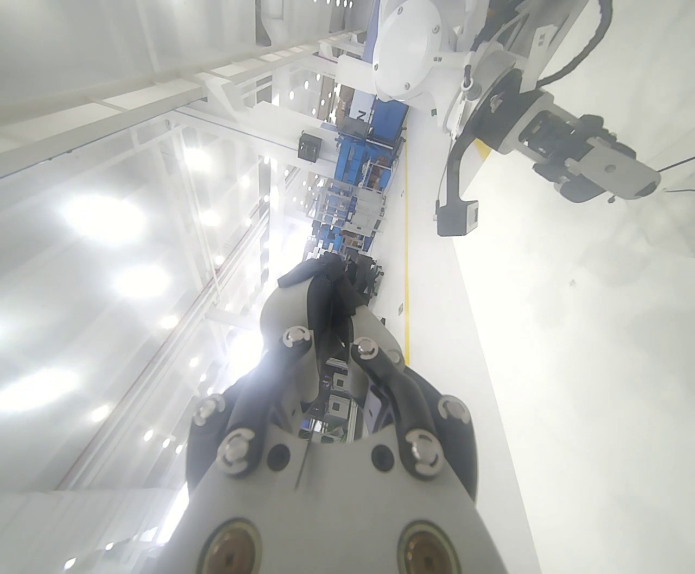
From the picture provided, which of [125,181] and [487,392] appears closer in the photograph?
[487,392]

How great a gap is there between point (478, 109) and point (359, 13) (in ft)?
51.52

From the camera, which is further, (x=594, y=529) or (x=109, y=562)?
(x=109, y=562)

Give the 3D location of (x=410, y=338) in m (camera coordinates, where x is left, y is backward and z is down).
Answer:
(-0.779, -2.482, 0.543)

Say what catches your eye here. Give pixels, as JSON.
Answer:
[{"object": "thin black strand", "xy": [303, 463]}]

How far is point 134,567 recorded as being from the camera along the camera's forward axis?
1165.7cm

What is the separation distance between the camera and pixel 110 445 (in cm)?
954.3

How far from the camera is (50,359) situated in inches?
271.12

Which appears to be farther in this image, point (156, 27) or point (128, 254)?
point (128, 254)

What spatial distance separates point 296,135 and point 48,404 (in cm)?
1095.1

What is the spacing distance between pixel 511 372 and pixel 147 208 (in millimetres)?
10028

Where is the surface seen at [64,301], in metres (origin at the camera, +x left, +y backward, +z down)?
(7.372, -6.630, 0.437)

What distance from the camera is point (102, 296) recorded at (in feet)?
24.68

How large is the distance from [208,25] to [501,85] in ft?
35.77

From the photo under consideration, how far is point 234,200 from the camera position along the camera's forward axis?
420.09 inches

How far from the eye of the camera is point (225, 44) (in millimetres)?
7975

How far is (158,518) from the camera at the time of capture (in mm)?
12379

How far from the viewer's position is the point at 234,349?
11964 millimetres
